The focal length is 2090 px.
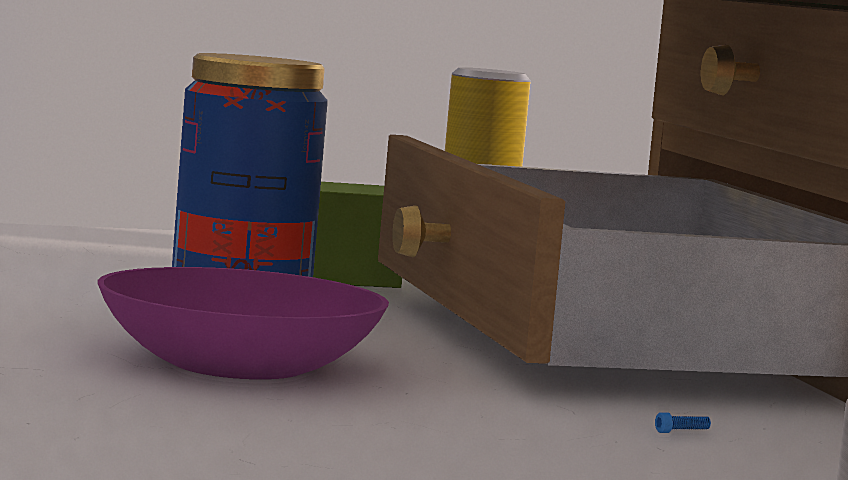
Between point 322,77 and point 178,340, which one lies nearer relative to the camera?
point 178,340

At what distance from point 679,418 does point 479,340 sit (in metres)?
0.215

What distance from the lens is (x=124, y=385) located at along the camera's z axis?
94.0 centimetres

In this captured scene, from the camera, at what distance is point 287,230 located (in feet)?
3.795

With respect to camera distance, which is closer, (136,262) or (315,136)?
(315,136)

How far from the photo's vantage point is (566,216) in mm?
1287

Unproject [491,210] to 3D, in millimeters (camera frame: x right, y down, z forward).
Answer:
(34, -15, 1046)

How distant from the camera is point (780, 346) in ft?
3.327

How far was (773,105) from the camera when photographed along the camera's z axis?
112.7 centimetres

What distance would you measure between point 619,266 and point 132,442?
268 millimetres

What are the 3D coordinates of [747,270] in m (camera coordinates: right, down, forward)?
(0.156, 0.015, 1.004)

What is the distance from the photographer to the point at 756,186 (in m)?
1.336

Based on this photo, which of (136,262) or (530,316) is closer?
(530,316)

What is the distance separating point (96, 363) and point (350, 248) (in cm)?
32.7

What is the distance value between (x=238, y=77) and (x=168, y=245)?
27.7cm

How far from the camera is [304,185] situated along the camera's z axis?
116.1cm

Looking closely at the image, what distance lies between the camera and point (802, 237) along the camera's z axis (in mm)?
1168

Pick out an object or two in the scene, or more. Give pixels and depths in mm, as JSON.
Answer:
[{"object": "jar", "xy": [250, 164], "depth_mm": 1143}, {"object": "bowl", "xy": [237, 334], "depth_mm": 941}]
